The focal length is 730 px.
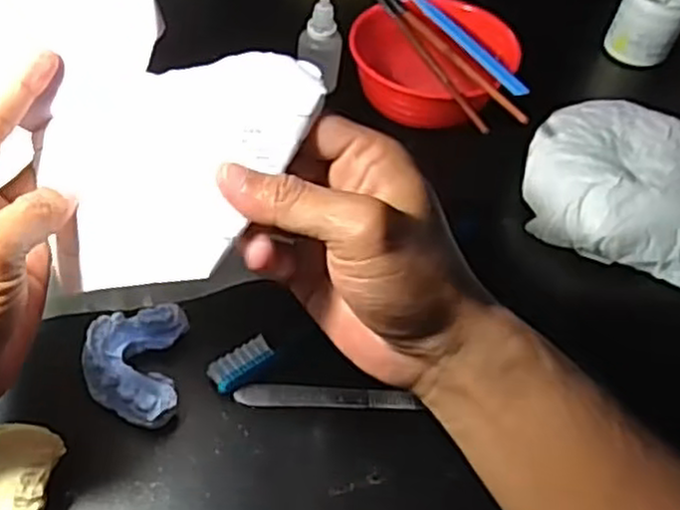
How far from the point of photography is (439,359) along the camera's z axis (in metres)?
0.306

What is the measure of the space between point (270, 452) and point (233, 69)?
0.189m

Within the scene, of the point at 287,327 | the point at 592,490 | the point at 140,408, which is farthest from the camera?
the point at 287,327

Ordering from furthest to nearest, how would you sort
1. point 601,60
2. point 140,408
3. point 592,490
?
point 601,60
point 140,408
point 592,490

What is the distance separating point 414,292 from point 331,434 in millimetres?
127

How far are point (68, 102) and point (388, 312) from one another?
6.91 inches

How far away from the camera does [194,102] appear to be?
0.323 metres

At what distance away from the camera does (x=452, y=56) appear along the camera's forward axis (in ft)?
1.626

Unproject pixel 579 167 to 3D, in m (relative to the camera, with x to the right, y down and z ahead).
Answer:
(0.139, -0.052, 0.468)

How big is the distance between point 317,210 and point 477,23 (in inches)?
11.50

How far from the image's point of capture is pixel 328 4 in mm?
501

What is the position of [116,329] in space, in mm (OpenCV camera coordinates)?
(-120, 40, 382)

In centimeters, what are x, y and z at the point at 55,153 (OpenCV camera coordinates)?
(-13.2, -4.7, 32.4)

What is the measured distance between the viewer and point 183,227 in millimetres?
304

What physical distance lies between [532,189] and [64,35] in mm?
296

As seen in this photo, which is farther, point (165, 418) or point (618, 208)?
point (618, 208)

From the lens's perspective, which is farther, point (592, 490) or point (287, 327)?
point (287, 327)

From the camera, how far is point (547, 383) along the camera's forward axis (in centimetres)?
30.7

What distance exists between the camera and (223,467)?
362 millimetres

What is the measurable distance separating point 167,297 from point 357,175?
156 millimetres

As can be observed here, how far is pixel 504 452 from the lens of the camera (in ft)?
1.019

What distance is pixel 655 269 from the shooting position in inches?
18.32

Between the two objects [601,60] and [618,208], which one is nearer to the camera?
[618,208]
